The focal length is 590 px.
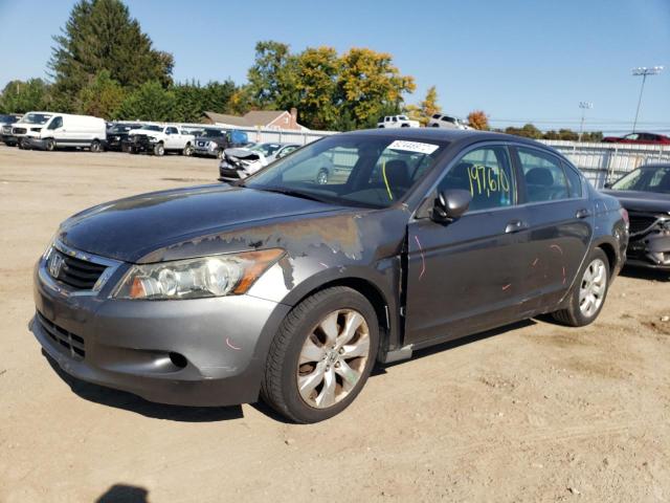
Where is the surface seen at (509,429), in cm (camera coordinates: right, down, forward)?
(101, 103, 344)

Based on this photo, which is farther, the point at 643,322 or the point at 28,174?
the point at 28,174

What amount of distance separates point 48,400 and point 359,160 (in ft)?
8.27

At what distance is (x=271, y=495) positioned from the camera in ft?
8.88

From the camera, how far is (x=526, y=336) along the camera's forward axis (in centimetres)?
514

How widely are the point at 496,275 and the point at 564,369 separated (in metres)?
0.96

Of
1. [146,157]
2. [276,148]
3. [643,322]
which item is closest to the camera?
[643,322]

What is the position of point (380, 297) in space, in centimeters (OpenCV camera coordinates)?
(27, 27, 352)

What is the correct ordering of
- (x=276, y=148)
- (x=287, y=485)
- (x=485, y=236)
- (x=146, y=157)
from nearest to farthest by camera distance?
(x=287, y=485), (x=485, y=236), (x=276, y=148), (x=146, y=157)

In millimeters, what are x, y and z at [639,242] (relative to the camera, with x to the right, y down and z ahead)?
(3823, -112, 7469)

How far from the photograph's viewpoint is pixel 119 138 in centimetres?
3478

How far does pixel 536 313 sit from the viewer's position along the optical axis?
4742mm

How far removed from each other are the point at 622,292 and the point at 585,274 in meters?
2.19

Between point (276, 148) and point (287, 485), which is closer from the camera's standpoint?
point (287, 485)

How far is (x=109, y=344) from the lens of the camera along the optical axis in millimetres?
2877

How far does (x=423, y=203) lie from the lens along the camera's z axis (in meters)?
3.74

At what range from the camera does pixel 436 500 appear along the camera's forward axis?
2736 millimetres

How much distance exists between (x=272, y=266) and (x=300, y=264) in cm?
16

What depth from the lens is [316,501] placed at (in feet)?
8.78

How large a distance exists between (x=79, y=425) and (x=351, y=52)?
258ft

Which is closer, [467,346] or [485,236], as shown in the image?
[485,236]

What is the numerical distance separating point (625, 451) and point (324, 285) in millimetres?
1886

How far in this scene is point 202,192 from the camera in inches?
166
